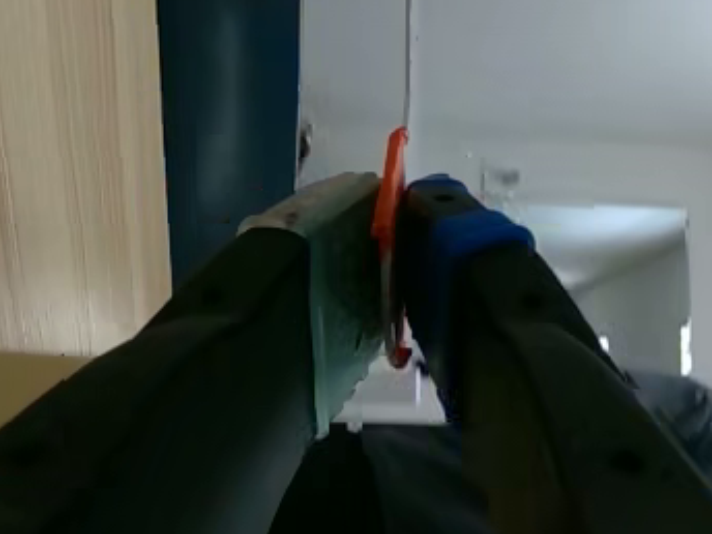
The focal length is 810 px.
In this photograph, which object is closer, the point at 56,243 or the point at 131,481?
the point at 131,481

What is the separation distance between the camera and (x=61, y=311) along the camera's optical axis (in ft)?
1.375

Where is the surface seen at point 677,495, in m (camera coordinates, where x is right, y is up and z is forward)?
(0.025, -0.018, 0.063)

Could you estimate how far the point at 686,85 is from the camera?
2.276 m

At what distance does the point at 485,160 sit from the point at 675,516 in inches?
111.39

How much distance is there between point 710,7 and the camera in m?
1.839

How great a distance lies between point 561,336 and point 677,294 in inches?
114.05

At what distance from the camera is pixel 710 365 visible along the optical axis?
104.54 inches

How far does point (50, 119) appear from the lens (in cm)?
38.5

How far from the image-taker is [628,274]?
310.2 centimetres

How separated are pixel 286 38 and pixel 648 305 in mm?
2614

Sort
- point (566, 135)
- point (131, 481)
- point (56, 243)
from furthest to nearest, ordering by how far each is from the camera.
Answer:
1. point (566, 135)
2. point (56, 243)
3. point (131, 481)

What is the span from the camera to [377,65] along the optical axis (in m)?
2.340

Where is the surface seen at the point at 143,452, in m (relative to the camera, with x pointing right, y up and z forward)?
(-0.017, -0.015, 0.071)

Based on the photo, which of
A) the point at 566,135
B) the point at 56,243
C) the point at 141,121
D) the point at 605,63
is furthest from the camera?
the point at 566,135

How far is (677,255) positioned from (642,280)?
25.2 cm

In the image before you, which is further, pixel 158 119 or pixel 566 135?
pixel 566 135

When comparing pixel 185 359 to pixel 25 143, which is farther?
pixel 25 143

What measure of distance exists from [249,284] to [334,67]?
7.716ft

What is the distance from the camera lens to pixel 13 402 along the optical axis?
0.214 metres

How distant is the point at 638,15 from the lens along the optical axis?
1.915 meters

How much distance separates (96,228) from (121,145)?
0.054 meters

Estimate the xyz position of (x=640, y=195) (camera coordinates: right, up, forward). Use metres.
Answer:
(1.002, 0.248, 2.755)
